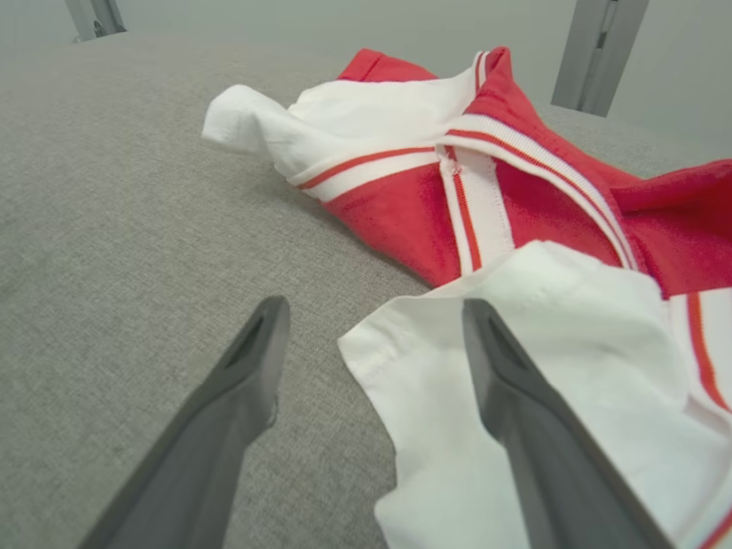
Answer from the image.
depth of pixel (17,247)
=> Approx. 8.5in.
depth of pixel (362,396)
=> Approx. 6.0in.
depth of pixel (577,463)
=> Approx. 2.6in.
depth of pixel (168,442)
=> Approx. 2.7in.
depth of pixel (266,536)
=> Approx. 4.9in.
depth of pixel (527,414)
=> Approx. 2.9in.
